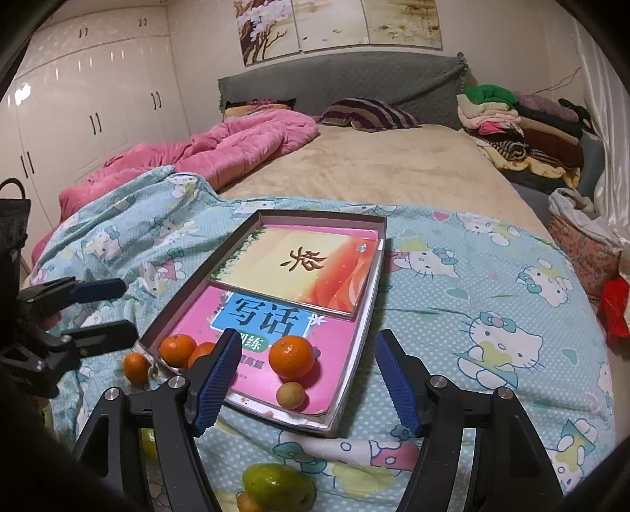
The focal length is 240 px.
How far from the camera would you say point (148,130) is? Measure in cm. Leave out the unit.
184.5
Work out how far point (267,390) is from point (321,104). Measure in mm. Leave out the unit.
2018
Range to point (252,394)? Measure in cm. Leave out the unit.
19.5
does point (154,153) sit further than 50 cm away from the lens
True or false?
True
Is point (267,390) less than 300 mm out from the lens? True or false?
True
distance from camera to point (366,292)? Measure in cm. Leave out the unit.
26.8
